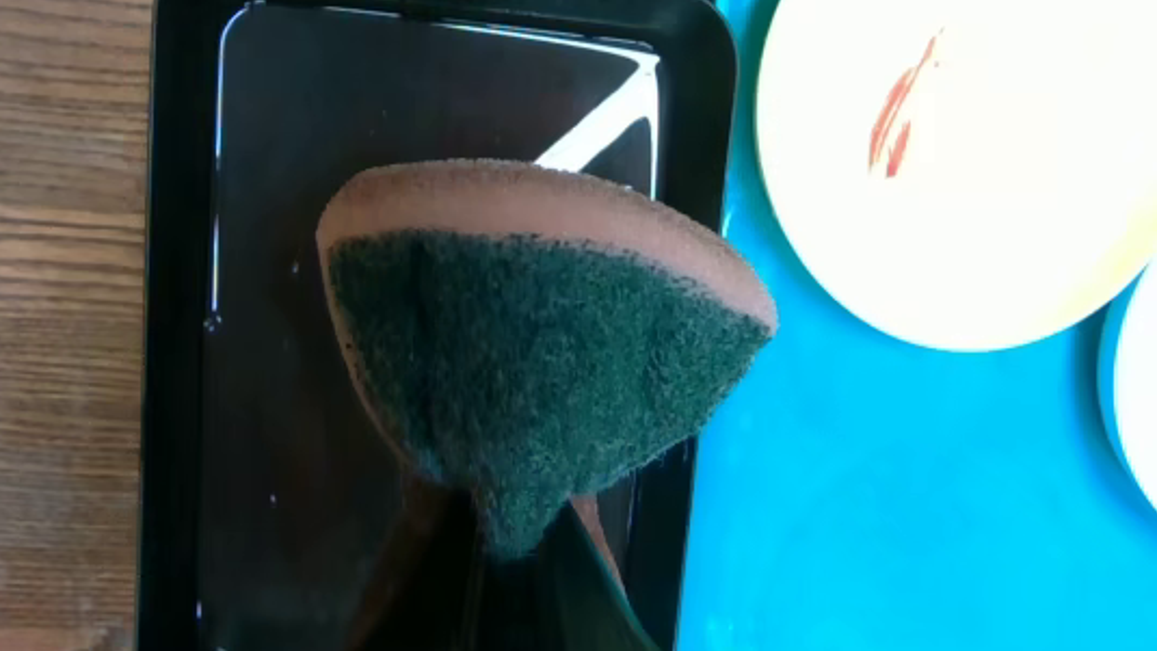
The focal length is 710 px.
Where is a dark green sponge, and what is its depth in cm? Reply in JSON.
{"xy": [550, 357], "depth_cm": 7.6}
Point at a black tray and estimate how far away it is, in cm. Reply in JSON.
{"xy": [232, 370], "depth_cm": 26.5}
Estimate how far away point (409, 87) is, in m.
0.263
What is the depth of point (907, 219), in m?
0.286
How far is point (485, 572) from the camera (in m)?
0.078
